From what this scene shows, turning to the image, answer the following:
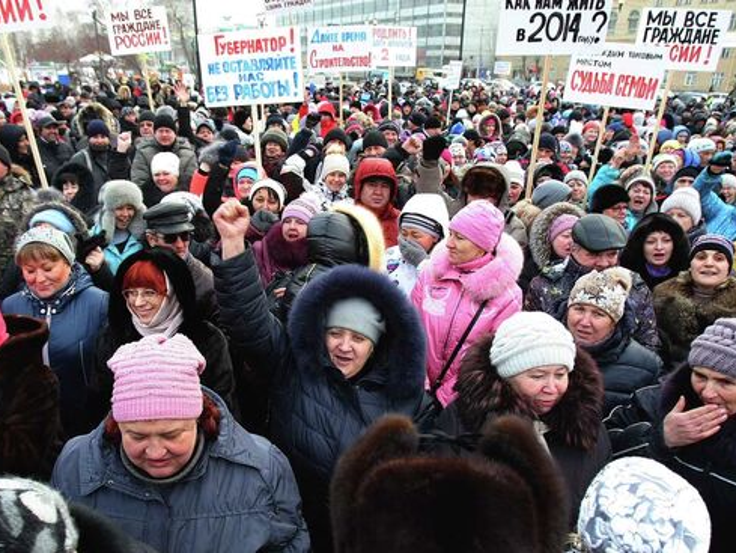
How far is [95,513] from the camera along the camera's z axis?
1310 mm

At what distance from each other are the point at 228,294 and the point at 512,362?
1208 millimetres

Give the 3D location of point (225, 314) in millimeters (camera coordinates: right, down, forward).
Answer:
(-618, 162, 2291)

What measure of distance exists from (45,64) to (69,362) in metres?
70.2

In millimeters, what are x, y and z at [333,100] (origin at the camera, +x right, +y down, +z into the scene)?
(-1302, -6518, 19976)

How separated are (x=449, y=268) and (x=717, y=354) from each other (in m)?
1.37

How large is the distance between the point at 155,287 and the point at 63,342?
2.31ft

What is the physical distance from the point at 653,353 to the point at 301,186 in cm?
370

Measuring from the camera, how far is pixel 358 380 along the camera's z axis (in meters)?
2.32

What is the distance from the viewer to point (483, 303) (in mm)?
3069

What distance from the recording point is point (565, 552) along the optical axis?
162 cm

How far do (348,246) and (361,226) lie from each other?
6.3 inches

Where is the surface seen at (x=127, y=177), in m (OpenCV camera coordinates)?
(-3.26, -1.35, 7.09)

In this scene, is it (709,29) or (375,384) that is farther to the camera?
(709,29)

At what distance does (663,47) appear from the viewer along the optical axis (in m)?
7.00

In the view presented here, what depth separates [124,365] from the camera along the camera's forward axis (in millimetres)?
1715

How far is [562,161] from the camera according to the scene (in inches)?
385

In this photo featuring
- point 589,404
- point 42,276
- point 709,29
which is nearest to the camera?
point 589,404

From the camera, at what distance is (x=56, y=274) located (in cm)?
276

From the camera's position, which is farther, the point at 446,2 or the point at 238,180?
the point at 446,2

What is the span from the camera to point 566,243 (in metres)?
4.05

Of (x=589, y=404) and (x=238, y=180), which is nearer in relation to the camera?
(x=589, y=404)

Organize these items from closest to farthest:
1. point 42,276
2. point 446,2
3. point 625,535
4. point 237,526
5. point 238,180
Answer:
point 625,535 < point 237,526 < point 42,276 < point 238,180 < point 446,2
